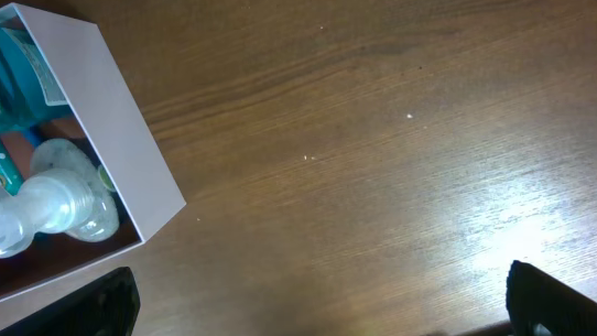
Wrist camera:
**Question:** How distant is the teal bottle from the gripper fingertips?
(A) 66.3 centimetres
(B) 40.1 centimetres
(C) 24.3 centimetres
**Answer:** (C) 24.3 centimetres

